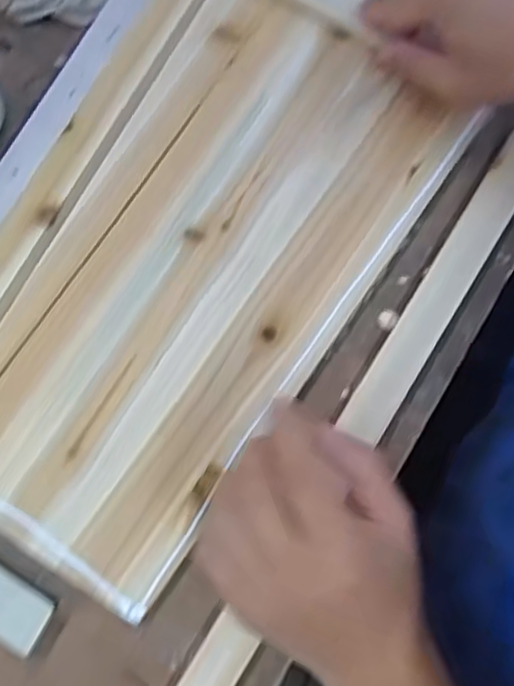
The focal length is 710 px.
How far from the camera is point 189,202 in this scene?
0.469 metres

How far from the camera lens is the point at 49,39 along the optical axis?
19.39 inches

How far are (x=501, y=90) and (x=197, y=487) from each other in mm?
298

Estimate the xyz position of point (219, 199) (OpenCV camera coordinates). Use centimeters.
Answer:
(-2.6, -9.6, 46.8)

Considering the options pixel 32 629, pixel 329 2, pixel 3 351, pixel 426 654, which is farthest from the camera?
pixel 329 2

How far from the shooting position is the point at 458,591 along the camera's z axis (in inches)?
17.24

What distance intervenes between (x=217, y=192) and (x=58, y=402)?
6.79 inches

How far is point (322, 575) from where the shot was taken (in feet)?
1.097

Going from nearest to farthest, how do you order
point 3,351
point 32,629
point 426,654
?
point 426,654, point 32,629, point 3,351

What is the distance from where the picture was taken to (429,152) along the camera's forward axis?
0.460 m

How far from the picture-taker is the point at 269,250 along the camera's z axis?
462 mm

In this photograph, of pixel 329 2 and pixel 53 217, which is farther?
pixel 329 2

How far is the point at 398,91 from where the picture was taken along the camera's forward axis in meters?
0.466

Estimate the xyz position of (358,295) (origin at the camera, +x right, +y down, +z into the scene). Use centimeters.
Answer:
(6.4, -3.1, 46.3)

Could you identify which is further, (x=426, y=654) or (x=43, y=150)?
(x=43, y=150)

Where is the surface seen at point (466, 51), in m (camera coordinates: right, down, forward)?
(0.119, -0.167, 0.412)

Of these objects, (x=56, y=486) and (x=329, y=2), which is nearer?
(x=56, y=486)

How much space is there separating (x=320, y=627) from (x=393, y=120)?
1.017 feet

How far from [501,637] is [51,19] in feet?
1.604

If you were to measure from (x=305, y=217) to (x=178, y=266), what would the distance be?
89mm

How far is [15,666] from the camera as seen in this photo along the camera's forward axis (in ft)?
1.335

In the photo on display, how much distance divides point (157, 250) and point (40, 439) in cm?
14.3

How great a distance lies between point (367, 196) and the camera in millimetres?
468
